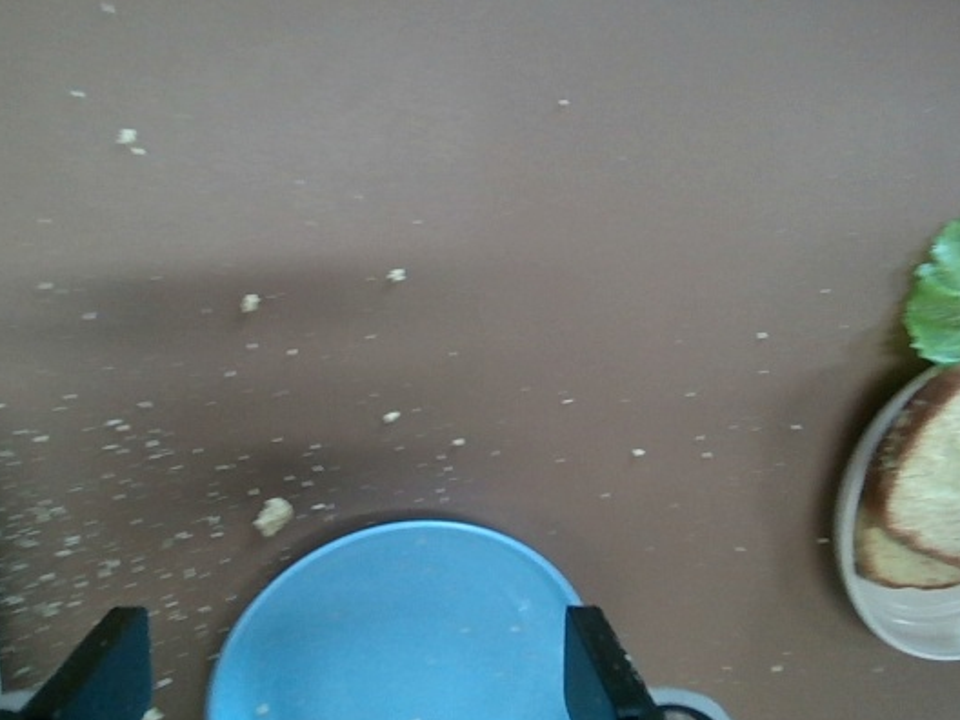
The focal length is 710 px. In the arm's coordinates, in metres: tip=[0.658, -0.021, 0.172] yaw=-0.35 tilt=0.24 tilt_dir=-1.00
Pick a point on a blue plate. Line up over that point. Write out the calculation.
Blue plate: pixel (400, 657)
Spot straight below the gripper: (309, 401)
Error right in the image ≈ 0.041 m
Error up in the image ≈ -0.141 m
Image right, in the arm's axes = (cos(yaw), sin(yaw)) = (cos(-0.35), sin(-0.35)) = (0.939, -0.343)
Image up, in the arm's axes = (-sin(yaw), cos(yaw)) = (0.343, 0.939)
Move = error right * image right + error up * image up = 0.041 * (0.939, -0.343) + (-0.141) * (0.343, 0.939) = (-0.010, -0.146) m
Goal = tip + move = (0.658, -0.021) + (-0.010, -0.146) = (0.648, -0.167) m
Distance to move = sqrt((-0.010)^2 + (-0.146)^2) = 0.146 m
Lined up to begin with (within 0.02 m)? 0.146 >= 0.02, so no
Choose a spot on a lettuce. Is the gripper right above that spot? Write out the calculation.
Lettuce: pixel (940, 311)
Spot straight below the gripper: (309, 401)
Error right in the image ≈ 0.348 m
Error up in the image ≈ 0.027 m
Image right, in the arm's axes = (cos(yaw), sin(yaw)) = (cos(-0.35), sin(-0.35)) = (0.939, -0.343)
Image up, in the arm's axes = (-sin(yaw), cos(yaw)) = (0.343, 0.939)
Move = error right * image right + error up * image up = 0.348 * (0.939, -0.343) + 0.027 * (0.343, 0.939) = (0.336, -0.094) m
Goal = tip + move = (0.658, -0.021) + (0.336, -0.094) = (0.994, -0.115) m
Distance to move = sqrt(0.336^2 + (-0.094)^2) = 0.349 m
Lined up (within 0.02 m)? 0.349 >= 0.02, so no
